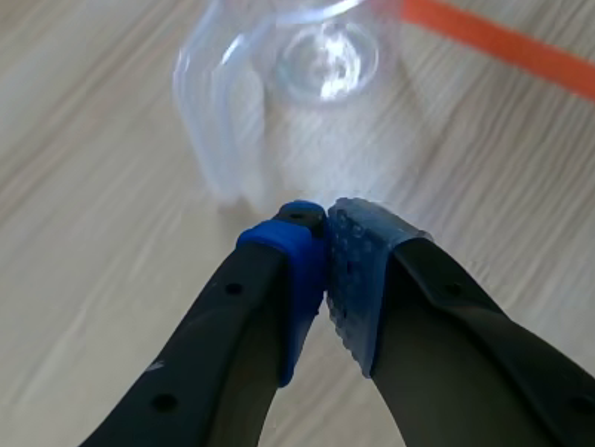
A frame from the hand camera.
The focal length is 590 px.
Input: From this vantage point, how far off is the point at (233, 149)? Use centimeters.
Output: 30.3
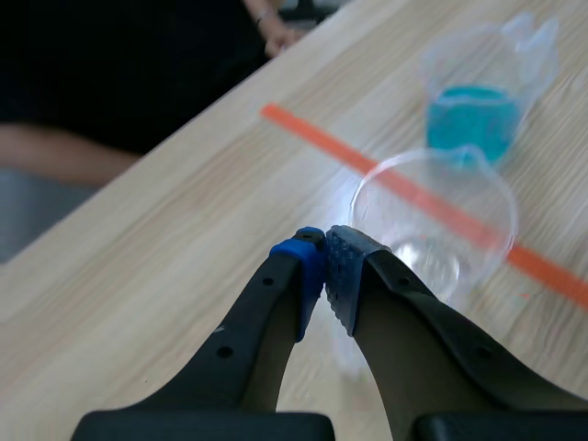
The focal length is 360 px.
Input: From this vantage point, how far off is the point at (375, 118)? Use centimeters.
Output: 38.7
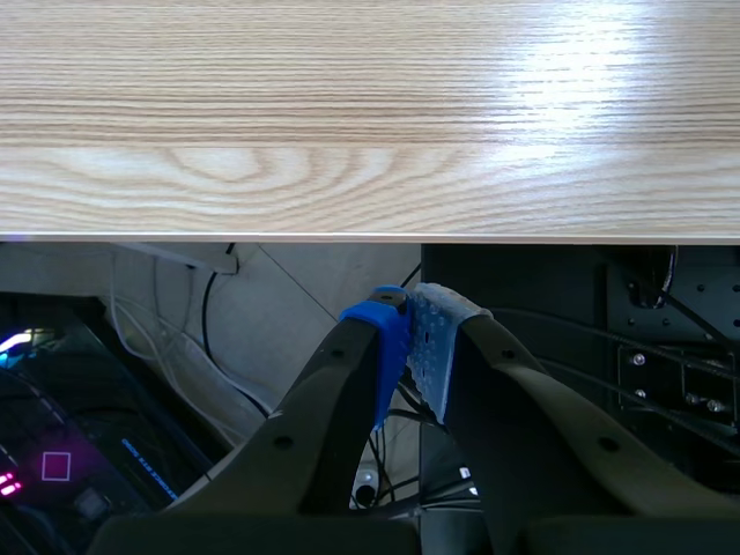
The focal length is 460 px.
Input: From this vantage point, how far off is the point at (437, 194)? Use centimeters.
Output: 17.6
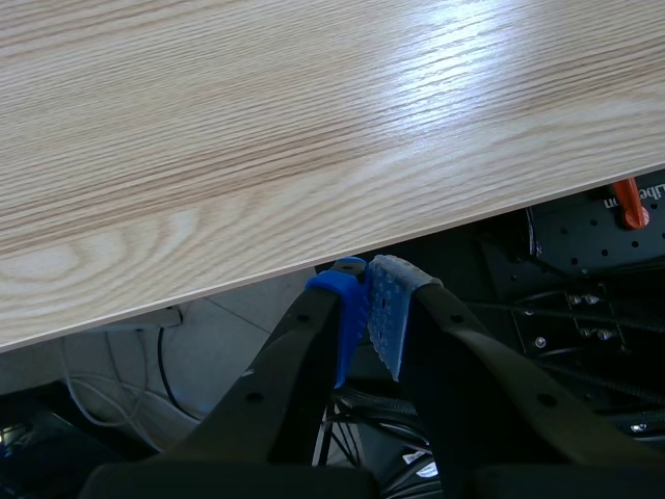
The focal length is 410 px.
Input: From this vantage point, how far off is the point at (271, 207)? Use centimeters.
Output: 16.9
